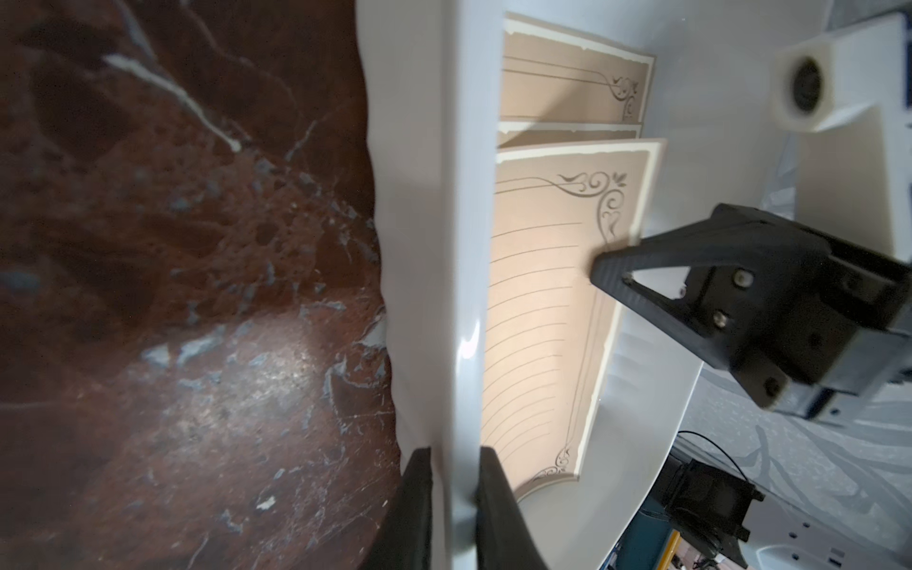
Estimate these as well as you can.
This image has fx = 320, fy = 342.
Query: From the wrist camera's point of view, how high or low is the paper at (571, 193) relative to the gripper's aim?
(A) down: 54 millimetres
(B) up: 54 millimetres
Result: B
Query: How much more must the gripper move forward for its fingers to be level with the paper at (571, 193)?
(A) 97 millimetres
(B) 1022 millimetres
(C) 467 millimetres
(D) 213 millimetres
Result: A
Query: How far must the arm move sideways so the gripper is aligned with the paper at (571, 193)?
(A) right: 58 millimetres
(B) left: 58 millimetres
Result: A
